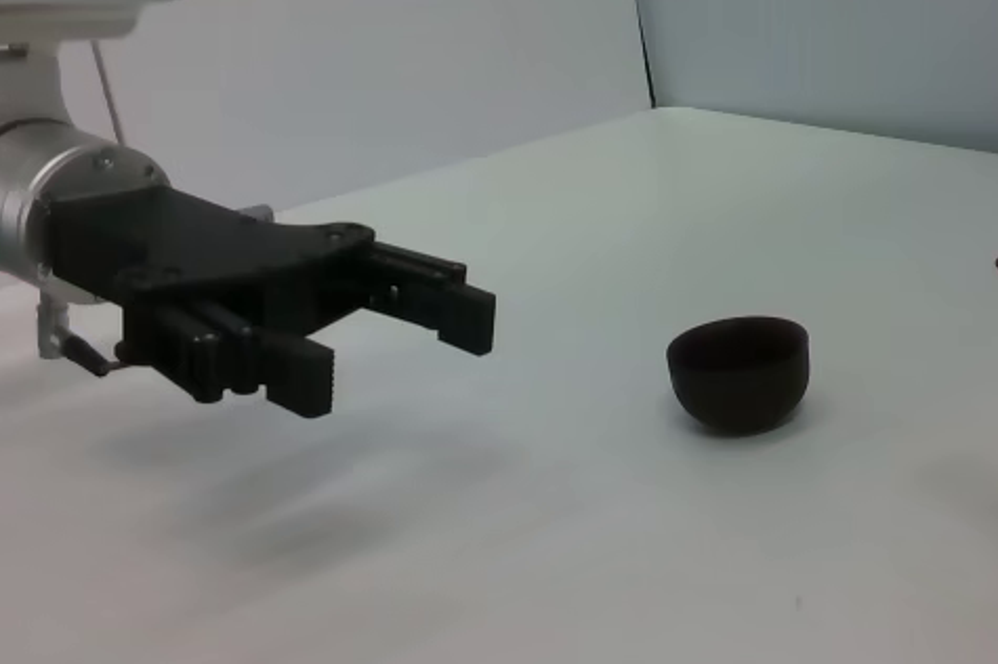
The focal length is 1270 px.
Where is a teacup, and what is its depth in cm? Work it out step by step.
Pixel: (738, 368)
Edge pixels: (671, 376), (807, 376)
Apparent size = 807 - 671 = 136 px
Actual size ≈ 4.8 cm
Depth = focal length · actual size / apparent size = 1270 · 4.8 / 136 = 44.8 cm
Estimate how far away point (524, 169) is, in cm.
89.9
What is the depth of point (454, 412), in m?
0.50
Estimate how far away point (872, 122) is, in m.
0.84
